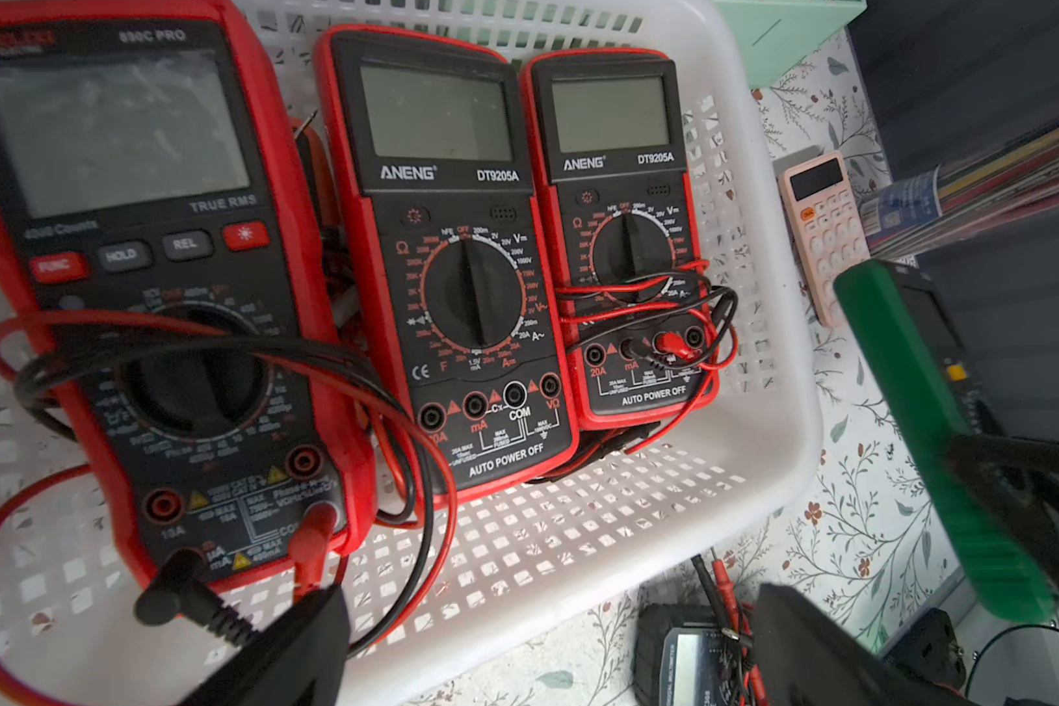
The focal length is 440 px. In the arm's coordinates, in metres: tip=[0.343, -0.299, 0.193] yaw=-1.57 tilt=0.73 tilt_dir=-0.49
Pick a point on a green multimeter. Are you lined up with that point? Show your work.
Green multimeter: pixel (920, 411)
Going straight down, the gripper lands at: (460, 530)
Offset right in the picture ≈ 0.212 m
Offset up in the picture ≈ 0.044 m
Picture right, in the arm's axes = (cos(yaw), sin(yaw)) = (cos(-1.57), sin(-1.57)) = (0.001, -1.000)
Picture up, in the arm's axes = (-sin(yaw), cos(yaw)) = (1.000, 0.001)
Move = offset right * picture right + offset up * picture up = 0.212 * (0.001, -1.000) + 0.044 * (1.000, 0.001) = (0.044, -0.212) m
Target = tip + move = (0.343, -0.299) + (0.044, -0.212) = (0.387, -0.511) m
Length of the move = sqrt(0.044^2 + (-0.212)^2) = 0.217 m
Lined up (within 0.02 m)? 0.217 >= 0.02, so no
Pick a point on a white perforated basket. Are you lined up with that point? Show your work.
White perforated basket: pixel (782, 377)
Going straight down, the gripper lands at: (460, 530)
Offset right in the picture ≈ 0.176 m
Offset up in the picture ≈ 0.064 m
Picture right, in the arm's axes = (cos(yaw), sin(yaw)) = (cos(-1.57), sin(-1.57)) = (0.001, -1.000)
Picture up, in the arm's axes = (-sin(yaw), cos(yaw)) = (1.000, 0.001)
Move = offset right * picture right + offset up * picture up = 0.176 * (0.001, -1.000) + 0.064 * (1.000, 0.001) = (0.064, -0.176) m
Target = tip + move = (0.343, -0.299) + (0.064, -0.176) = (0.407, -0.475) m
Length of the move = sqrt(0.064^2 + (-0.176)^2) = 0.187 m
Lined up (within 0.02 m)? 0.187 >= 0.02, so no
